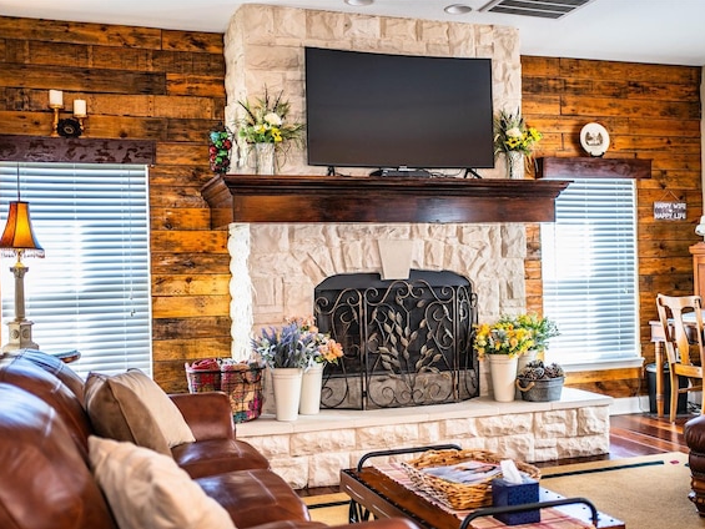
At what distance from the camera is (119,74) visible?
5.50 m

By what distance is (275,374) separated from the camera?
15.8 feet

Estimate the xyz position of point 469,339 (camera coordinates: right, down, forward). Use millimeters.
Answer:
(809, 521, 5560)

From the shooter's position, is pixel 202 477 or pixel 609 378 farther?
pixel 609 378

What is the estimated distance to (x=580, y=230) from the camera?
679 cm

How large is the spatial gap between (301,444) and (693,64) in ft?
16.1

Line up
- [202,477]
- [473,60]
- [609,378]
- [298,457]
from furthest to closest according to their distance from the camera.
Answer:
1. [609,378]
2. [473,60]
3. [298,457]
4. [202,477]

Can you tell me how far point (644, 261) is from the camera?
6.94 metres

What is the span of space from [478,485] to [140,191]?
3.57m

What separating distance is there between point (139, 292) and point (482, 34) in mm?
3007

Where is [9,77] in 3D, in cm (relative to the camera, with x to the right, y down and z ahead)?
(-223, -121, 527)

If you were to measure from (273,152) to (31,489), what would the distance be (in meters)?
3.56

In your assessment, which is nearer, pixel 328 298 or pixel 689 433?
pixel 689 433

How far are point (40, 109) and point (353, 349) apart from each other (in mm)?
2604

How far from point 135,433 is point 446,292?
3.29m

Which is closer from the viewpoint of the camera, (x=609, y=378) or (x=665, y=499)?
(x=665, y=499)

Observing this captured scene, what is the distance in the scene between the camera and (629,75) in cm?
691

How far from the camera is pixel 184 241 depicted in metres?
5.61

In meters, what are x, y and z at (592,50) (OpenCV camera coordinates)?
(1.95, -1.74, 6.57)

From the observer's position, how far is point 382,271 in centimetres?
535

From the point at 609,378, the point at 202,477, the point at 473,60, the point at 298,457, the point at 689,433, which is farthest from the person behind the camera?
the point at 609,378

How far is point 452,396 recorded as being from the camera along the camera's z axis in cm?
546

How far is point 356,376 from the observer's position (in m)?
5.32
